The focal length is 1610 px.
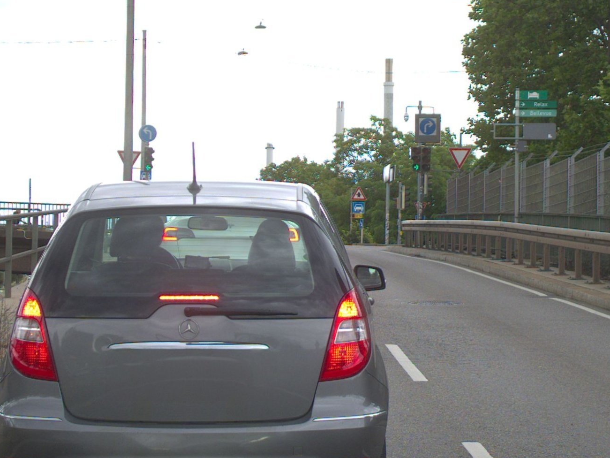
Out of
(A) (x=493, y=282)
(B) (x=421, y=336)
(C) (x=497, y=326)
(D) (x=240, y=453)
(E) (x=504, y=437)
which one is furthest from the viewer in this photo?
(A) (x=493, y=282)

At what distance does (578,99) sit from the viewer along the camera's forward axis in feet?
128

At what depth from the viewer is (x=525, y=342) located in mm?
16571

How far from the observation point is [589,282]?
992 inches

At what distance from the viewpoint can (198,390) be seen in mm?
6803

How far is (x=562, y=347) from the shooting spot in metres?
15.9

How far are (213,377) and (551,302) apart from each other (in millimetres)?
16217

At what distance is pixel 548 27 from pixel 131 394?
106 feet

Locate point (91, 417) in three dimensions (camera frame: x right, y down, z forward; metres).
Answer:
(-0.90, 0.79, 6.79)

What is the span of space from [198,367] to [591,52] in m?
32.2

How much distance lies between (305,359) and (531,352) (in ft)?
29.3

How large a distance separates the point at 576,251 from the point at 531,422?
54.5 ft

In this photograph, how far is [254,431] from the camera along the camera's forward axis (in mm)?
6810

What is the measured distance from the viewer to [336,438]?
6.78m

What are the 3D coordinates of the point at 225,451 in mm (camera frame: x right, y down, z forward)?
(-331, 921, 6705)

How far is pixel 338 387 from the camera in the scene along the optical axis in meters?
6.84

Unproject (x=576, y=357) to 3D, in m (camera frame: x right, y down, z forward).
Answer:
(2.53, 1.19, 14.98)

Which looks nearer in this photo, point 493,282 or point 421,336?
point 421,336

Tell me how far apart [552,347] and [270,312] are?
9577 mm

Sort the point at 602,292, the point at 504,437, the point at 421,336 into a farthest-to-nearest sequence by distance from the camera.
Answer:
1. the point at 602,292
2. the point at 421,336
3. the point at 504,437

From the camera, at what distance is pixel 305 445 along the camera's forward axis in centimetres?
672

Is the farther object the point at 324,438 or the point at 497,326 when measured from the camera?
the point at 497,326

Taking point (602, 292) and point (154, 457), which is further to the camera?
point (602, 292)
